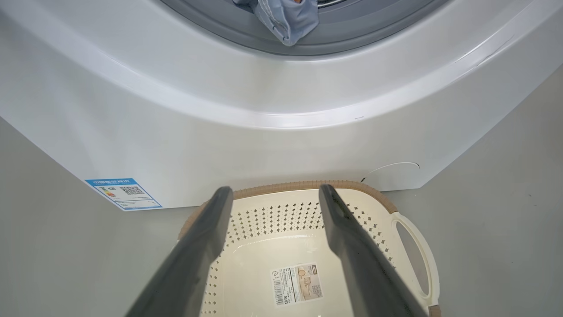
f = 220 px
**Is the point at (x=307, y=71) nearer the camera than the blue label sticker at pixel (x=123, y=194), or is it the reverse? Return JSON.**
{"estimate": "point at (x=307, y=71)"}

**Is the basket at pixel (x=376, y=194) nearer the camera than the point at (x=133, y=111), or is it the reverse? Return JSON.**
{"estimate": "point at (x=133, y=111)"}

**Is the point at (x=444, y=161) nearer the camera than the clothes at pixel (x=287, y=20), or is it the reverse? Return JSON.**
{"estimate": "clothes at pixel (x=287, y=20)"}

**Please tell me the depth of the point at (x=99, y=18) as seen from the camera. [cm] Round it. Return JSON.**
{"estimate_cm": 15}

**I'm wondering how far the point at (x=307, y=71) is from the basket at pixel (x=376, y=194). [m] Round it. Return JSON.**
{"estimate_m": 0.20}

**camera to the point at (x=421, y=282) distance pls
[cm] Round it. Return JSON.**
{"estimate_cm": 27}

